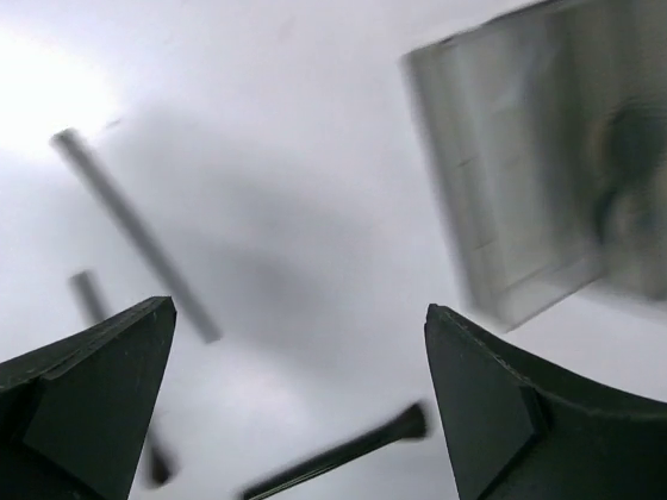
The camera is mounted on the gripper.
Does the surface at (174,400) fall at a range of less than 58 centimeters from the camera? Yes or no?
yes
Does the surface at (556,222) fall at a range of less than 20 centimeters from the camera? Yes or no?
no
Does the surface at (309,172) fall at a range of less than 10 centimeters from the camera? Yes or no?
no
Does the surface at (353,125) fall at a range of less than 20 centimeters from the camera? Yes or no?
no
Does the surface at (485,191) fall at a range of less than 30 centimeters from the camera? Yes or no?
no
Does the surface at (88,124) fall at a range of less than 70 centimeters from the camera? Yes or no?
yes
